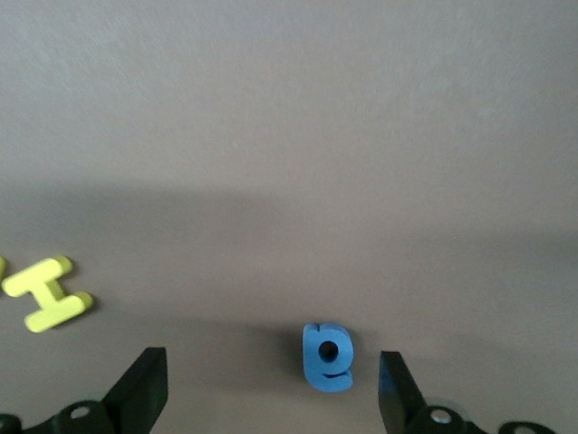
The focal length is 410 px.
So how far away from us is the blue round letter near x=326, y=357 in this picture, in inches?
The depth is 7.6 in.

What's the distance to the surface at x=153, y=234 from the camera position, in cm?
19.5 cm or so.

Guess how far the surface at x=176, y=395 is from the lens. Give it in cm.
About 21.0 cm.

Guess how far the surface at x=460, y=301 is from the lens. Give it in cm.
Close to 19.1 cm.

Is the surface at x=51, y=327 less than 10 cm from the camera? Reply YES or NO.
NO

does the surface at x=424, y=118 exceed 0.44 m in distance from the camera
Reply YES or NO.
NO

